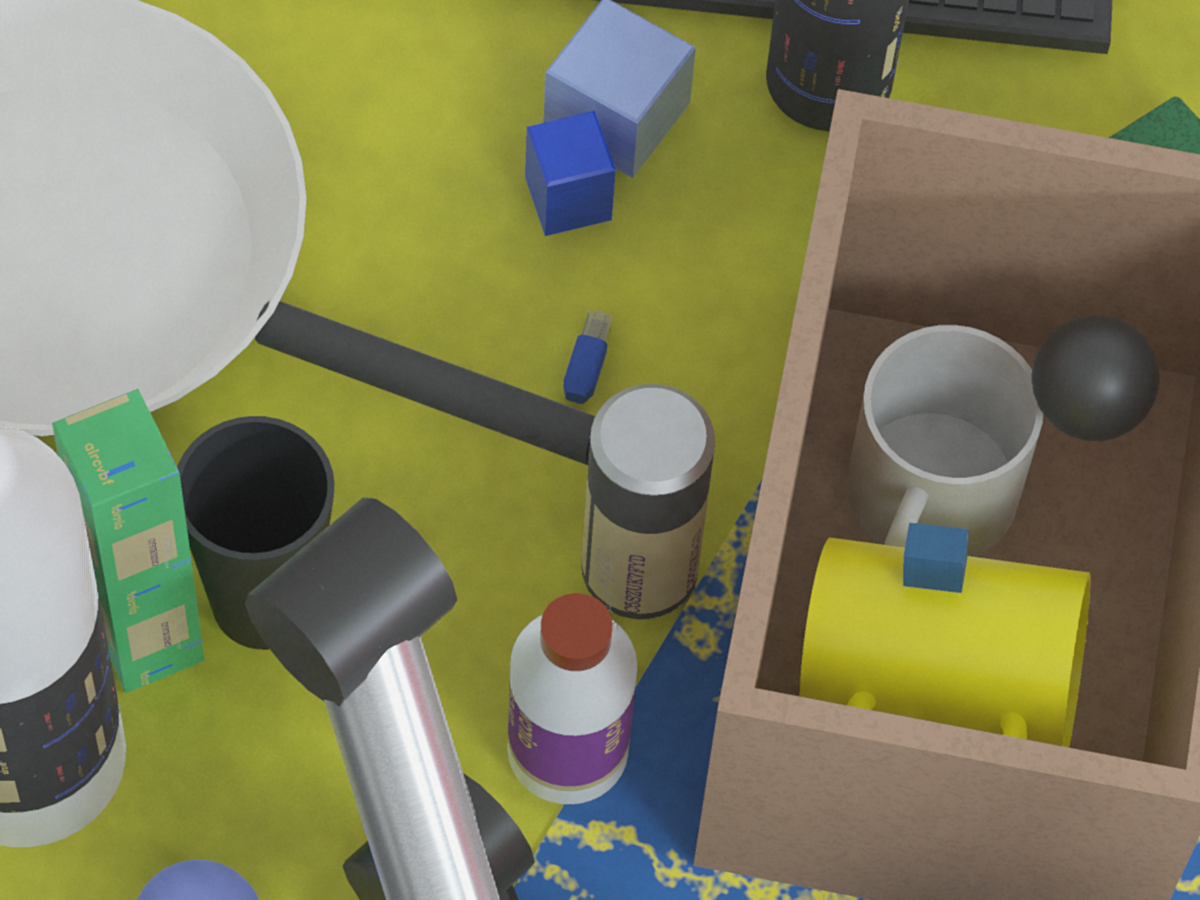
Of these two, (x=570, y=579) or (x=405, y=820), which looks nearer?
(x=405, y=820)

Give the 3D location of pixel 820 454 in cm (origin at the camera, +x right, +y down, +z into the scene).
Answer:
(10.2, 0.2, 178.2)

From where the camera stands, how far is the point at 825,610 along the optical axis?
5.346ft

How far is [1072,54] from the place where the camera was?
1894 mm

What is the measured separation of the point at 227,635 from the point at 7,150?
277mm

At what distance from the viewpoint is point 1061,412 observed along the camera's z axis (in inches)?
65.96

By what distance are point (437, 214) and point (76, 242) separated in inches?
6.74

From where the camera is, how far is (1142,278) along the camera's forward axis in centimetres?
174.1

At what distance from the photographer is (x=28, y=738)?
1.584m

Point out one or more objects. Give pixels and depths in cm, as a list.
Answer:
- box [134, 537]: 159.3 cm
- ball [1095, 378]: 166.4 cm

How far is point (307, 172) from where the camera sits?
1.847 m

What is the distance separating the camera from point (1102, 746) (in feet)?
5.643

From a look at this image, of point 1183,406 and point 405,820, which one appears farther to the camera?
point 1183,406

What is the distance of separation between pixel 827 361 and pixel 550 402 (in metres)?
0.157

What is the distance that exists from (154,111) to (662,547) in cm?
36.5

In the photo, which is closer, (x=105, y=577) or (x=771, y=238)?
(x=105, y=577)

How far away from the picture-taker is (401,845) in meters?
1.437

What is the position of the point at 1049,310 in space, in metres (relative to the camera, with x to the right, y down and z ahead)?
(0.207, -0.064, 1.781)
